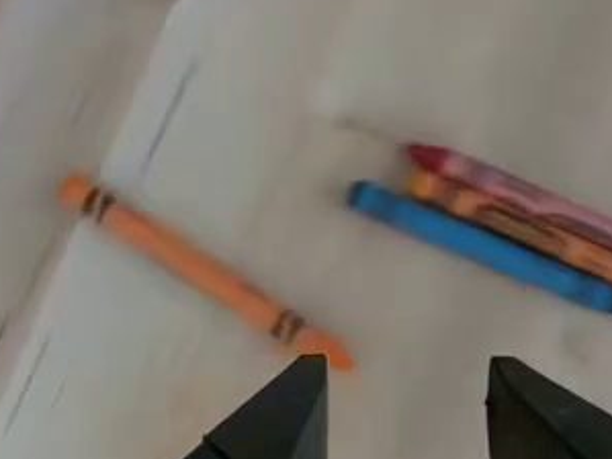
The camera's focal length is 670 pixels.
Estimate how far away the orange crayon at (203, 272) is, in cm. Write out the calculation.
Physical size ≈ 9.3 cm
Opposite edges: (64, 181), (353, 370)
Size in pixels = √((353 − 64)² + (370 − 181)²) = 345 px
Distance from the camera = focal length × physical size ÷ size in pixels = 670 × 9.3 ÷ 345 = 18.1 cm
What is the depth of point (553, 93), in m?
0.198
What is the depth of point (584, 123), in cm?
19.8
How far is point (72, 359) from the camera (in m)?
0.180
